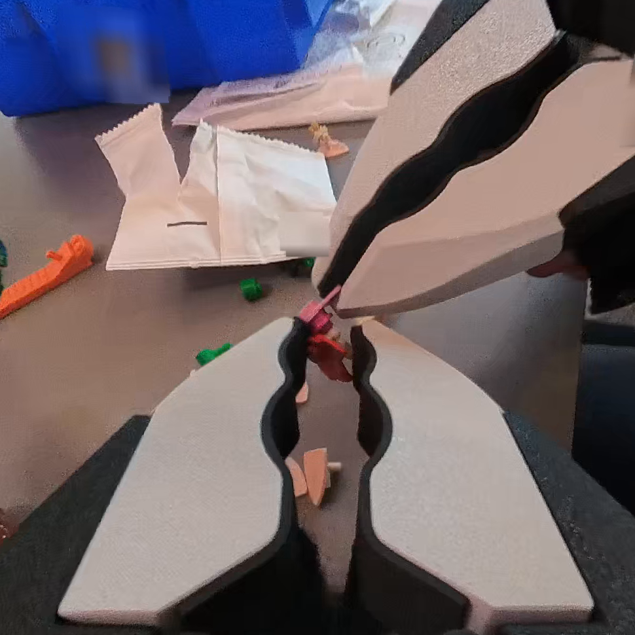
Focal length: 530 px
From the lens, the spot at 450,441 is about 86 millimetres away.
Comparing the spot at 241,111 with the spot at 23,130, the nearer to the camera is the spot at 241,111.
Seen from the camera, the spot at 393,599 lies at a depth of 68 millimetres.
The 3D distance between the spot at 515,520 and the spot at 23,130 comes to 489 millimetres.
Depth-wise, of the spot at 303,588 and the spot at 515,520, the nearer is the spot at 515,520.
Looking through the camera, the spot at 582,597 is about 61 millimetres away.
